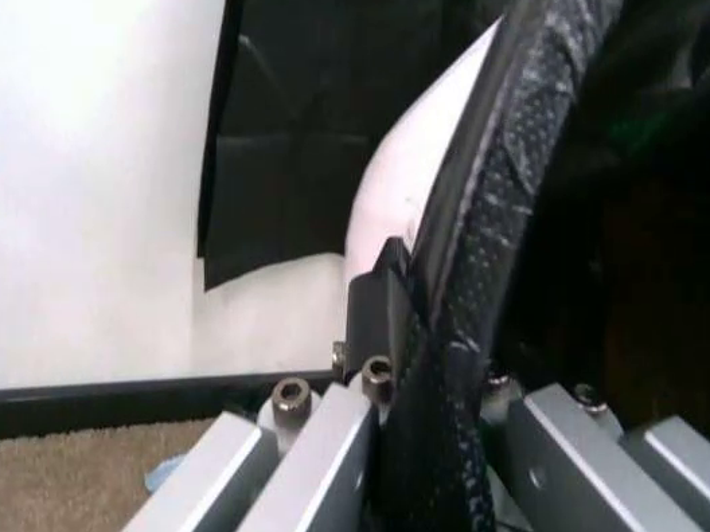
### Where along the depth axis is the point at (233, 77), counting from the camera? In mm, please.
325 mm

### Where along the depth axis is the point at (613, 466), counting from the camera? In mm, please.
71 mm

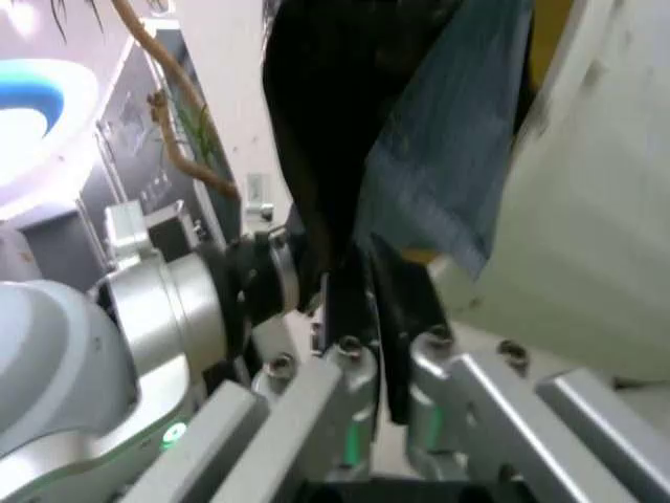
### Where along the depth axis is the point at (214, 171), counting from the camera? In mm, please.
1378 mm

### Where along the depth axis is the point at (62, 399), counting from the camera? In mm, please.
163 mm

